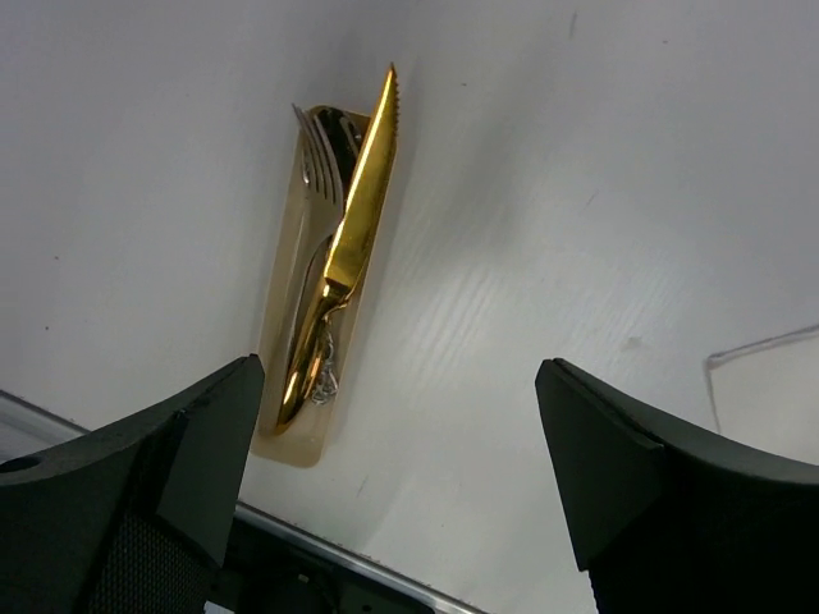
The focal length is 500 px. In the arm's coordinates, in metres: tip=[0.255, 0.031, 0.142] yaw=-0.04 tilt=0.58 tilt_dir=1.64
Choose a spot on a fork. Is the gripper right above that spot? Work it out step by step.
Fork: pixel (318, 173)
Spot straight below the gripper: (417, 273)
Gap right in the image ≈ -0.050 m
Gap up in the image ≈ 0.052 m
Image right, in the arm's axes = (cos(yaw), sin(yaw)) = (cos(-0.04), sin(-0.04)) = (0.999, -0.040)
Image up, in the arm's axes = (-sin(yaw), cos(yaw)) = (0.040, 0.999)
Move = gap right · image right + gap up · image up = -0.050 · (0.999, -0.040) + 0.052 · (0.040, 0.999) = (-0.048, 0.054) m
New position = tip + move = (0.255, 0.031) + (-0.048, 0.054) = (0.207, 0.085) m
Distance to move = √((-0.048)² + 0.054²) = 0.072 m
Lined up (within 0.02 m)? 0.072 ≥ 0.02, so no
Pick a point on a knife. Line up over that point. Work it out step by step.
Knife: pixel (356, 218)
Spot straight below the gripper: (417, 273)
Gap right in the image ≈ -0.030 m
Gap up in the image ≈ 0.032 m
Image right, in the arm's axes = (cos(yaw), sin(yaw)) = (cos(-0.04), sin(-0.04)) = (0.999, -0.040)
Image up, in the arm's axes = (-sin(yaw), cos(yaw)) = (0.040, 0.999)
Move = gap right · image right + gap up · image up = -0.030 · (0.999, -0.040) + 0.032 · (0.040, 0.999) = (-0.029, 0.033) m
New position = tip + move = (0.255, 0.031) + (-0.029, 0.033) = (0.226, 0.064) m
Distance to move = √((-0.029)² + 0.033²) = 0.044 m
Lined up to begin with (within 0.02 m)? 0.044 ≥ 0.02, so no
